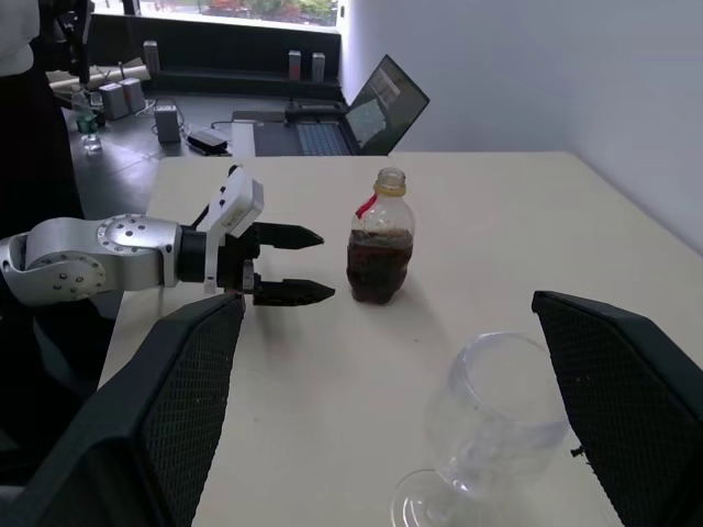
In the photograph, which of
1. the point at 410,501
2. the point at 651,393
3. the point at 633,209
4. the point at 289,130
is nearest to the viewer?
the point at 651,393

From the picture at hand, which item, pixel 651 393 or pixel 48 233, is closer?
pixel 651 393

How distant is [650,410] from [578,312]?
24mm

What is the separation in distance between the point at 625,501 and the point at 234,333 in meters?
0.080

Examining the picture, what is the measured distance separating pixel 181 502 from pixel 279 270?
444mm

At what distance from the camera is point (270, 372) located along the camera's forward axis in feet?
1.329

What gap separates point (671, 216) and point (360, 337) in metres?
0.581

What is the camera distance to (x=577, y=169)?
0.811 metres

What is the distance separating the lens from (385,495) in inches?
12.95

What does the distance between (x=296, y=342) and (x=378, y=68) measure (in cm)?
85.4

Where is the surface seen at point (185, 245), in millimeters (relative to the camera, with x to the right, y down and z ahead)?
(-138, -15, 373)

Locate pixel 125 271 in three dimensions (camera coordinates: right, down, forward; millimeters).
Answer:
(-185, 8, 362)

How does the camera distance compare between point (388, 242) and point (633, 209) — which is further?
point (633, 209)

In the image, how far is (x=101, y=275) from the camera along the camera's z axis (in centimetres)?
35.7

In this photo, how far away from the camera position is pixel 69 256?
0.341m

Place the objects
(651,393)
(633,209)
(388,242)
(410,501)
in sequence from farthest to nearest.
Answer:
(633,209)
(388,242)
(410,501)
(651,393)

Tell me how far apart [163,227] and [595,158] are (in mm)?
787

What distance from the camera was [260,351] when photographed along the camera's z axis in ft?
1.382

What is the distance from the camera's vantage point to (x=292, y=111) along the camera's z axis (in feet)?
3.641

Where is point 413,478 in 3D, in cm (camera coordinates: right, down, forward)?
(5.4, 17.1, 34.2)

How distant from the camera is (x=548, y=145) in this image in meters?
0.913

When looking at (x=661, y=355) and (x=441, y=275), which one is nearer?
(x=661, y=355)

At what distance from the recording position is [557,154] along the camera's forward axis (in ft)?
2.787
